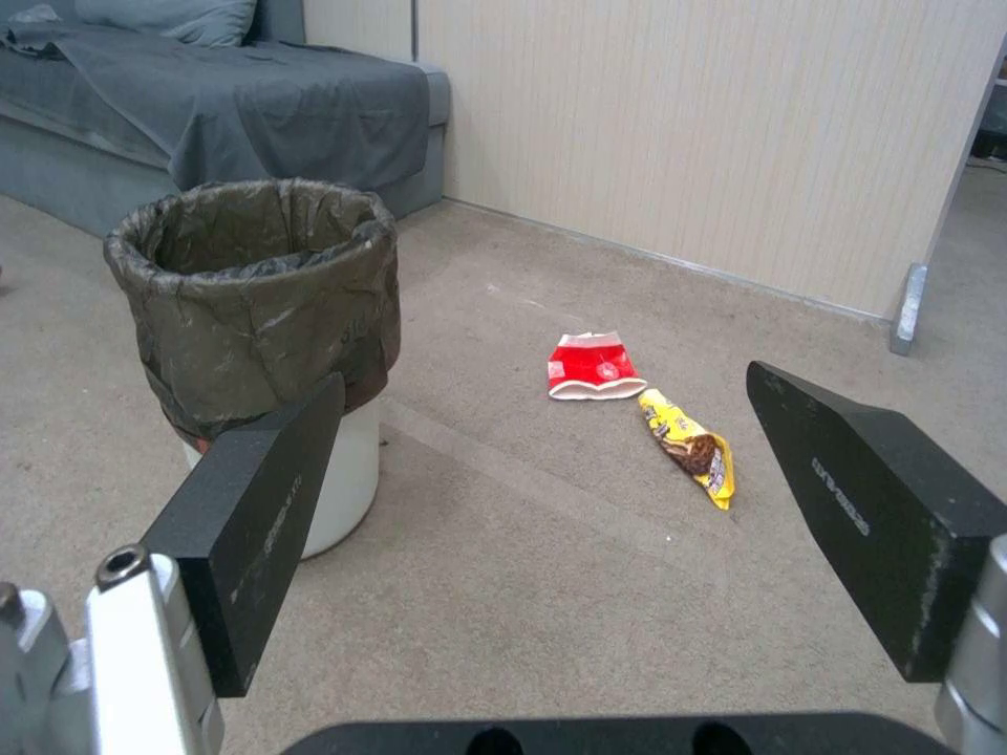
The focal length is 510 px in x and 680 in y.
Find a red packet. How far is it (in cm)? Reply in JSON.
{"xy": [588, 363], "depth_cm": 90.7}
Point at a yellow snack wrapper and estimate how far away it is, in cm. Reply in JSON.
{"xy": [701, 452], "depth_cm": 73.8}
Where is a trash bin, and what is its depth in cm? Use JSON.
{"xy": [260, 284], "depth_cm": 41.0}
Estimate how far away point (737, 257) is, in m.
1.301
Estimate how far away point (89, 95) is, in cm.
101.0
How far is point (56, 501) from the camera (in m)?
0.614
